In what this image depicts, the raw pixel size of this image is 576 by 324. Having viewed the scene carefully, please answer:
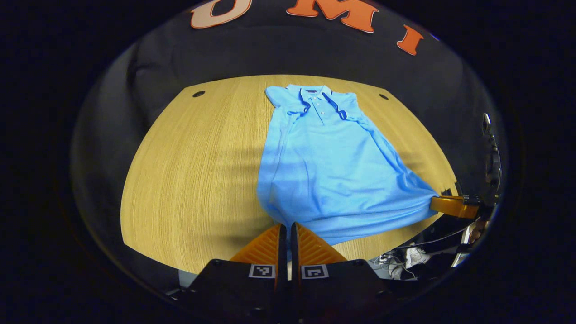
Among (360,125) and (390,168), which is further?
(360,125)

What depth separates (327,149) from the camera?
0.998 ft

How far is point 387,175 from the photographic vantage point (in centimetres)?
26.8

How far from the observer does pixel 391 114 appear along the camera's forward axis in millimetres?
445

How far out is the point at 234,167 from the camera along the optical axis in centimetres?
26.7

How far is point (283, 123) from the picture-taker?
0.340 m

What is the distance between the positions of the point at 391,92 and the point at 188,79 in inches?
45.26

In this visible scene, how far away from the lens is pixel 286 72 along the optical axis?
0.557 meters

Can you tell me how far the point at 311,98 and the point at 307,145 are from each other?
23.1 cm

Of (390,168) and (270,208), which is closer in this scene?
(270,208)

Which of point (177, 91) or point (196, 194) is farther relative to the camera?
point (177, 91)

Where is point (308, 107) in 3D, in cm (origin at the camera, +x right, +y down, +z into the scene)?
(5.5, -16.9, 36.8)

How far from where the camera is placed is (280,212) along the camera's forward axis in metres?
0.212

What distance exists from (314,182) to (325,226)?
92 millimetres

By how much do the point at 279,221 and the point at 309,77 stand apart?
673mm

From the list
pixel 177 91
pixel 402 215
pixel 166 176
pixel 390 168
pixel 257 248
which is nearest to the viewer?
pixel 257 248

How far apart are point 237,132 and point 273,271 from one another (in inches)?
12.70

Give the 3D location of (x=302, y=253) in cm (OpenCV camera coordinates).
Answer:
(1.1, 7.6, 8.7)

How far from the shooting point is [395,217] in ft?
0.657

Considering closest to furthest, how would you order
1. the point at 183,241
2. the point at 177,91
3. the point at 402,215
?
the point at 183,241, the point at 402,215, the point at 177,91

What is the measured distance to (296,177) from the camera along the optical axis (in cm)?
25.9

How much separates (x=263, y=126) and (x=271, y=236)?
286 mm

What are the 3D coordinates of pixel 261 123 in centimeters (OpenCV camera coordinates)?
(-6.6, -11.0, 34.5)
